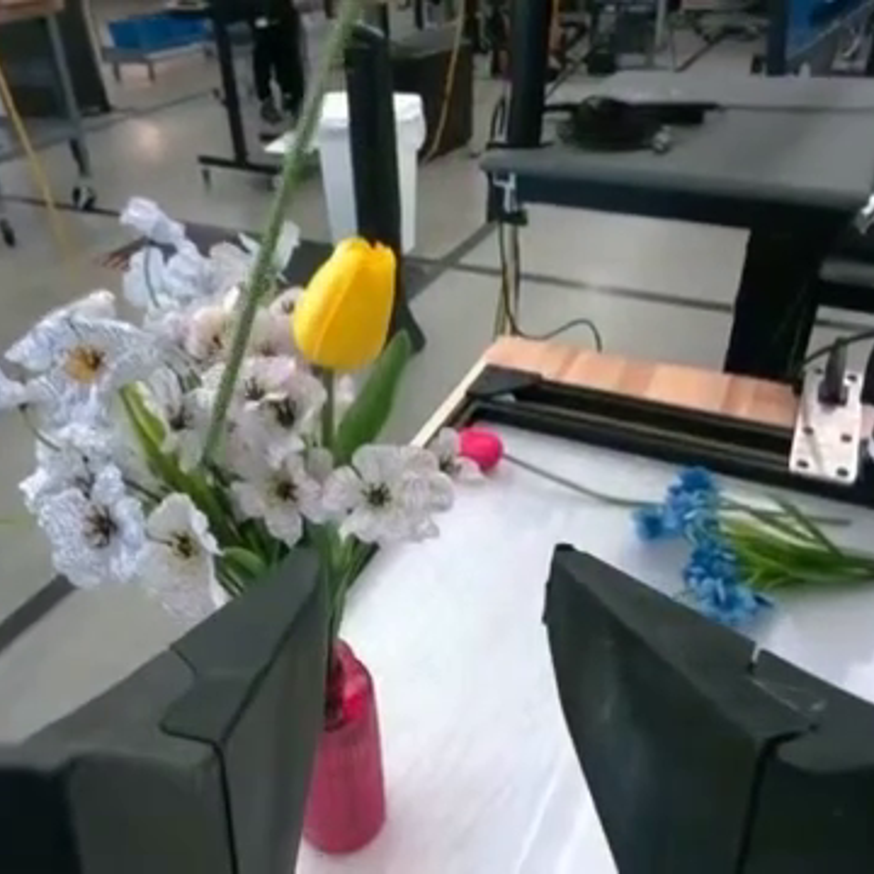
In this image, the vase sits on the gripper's left.
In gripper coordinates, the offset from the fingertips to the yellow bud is 1.9cm to the left, 0.9cm up and 16.8cm forward.
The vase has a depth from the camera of 40.4cm.
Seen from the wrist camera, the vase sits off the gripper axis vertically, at 23.8cm down.
